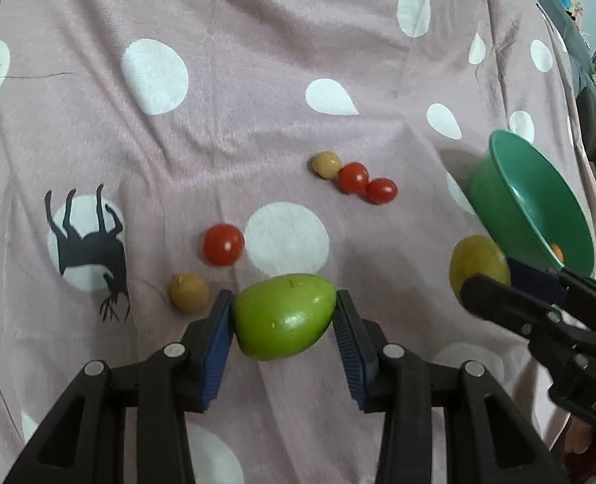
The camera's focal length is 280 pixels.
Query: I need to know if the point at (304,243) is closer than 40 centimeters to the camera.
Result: Yep.
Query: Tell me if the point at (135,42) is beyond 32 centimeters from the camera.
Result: Nope.
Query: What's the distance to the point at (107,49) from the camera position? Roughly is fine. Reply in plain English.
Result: The depth is 15 centimeters.
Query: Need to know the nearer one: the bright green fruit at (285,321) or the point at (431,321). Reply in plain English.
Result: Should be the bright green fruit at (285,321).
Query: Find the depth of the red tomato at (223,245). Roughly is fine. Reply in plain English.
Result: Close to 19 centimeters.
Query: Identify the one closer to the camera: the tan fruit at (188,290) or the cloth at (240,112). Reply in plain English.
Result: The tan fruit is nearer.
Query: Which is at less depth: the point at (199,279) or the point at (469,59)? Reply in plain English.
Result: The point at (199,279) is nearer.
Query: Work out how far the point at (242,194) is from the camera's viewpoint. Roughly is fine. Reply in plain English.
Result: About 24 centimeters.
